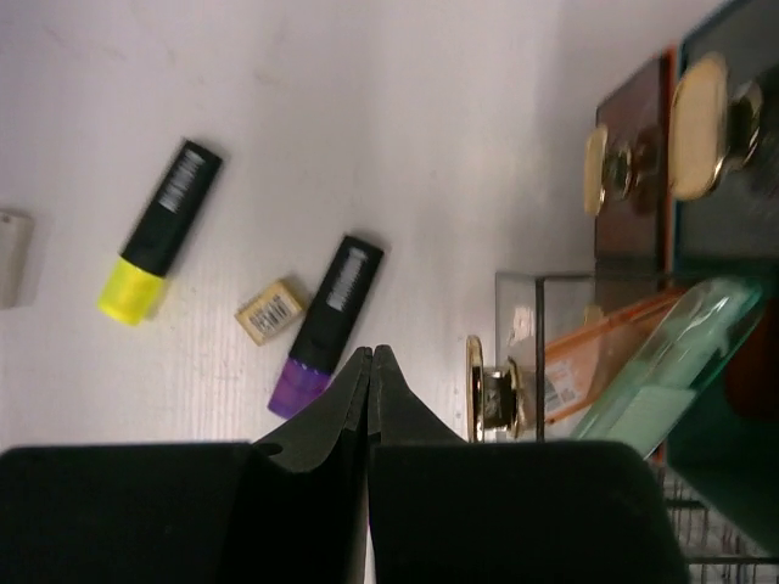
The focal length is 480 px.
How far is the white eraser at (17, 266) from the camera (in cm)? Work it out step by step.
Actual span: about 5.2 cm
Edge pixels: (17, 213), (17, 302)
Span in pixels = 302 - 213 = 89 px
Depth = focal length * actual span / span in pixels = 480 * 5.2 / 89 = 28.0 cm
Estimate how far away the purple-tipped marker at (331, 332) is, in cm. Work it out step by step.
Actual span: about 2.5 cm
Edge pixels: (304, 321), (347, 339)
Span in pixels = sqrt((347 - 304)^2 + (339 - 321)^2) = 47 px
Depth = focal length * actual span / span in pixels = 480 * 2.5 / 47 = 25.5 cm
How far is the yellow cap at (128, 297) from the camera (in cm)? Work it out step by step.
Actual span: about 3.1 cm
Edge pixels: (117, 320), (142, 270)
Span in pixels = sqrt((142 - 117)^2 + (320 - 270)^2) = 56 px
Depth = focal length * actual span / span in pixels = 480 * 3.1 / 56 = 26.6 cm
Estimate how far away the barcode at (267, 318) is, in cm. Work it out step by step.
Actual span: about 2.1 cm
Edge pixels: (256, 329), (285, 303)
Span in pixels = sqrt((285 - 256)^2 + (329 - 303)^2) = 39 px
Depth = focal length * actual span / span in pixels = 480 * 2.1 / 39 = 25.8 cm
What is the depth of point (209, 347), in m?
0.275
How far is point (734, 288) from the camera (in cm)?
14.1
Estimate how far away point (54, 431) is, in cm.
28.5
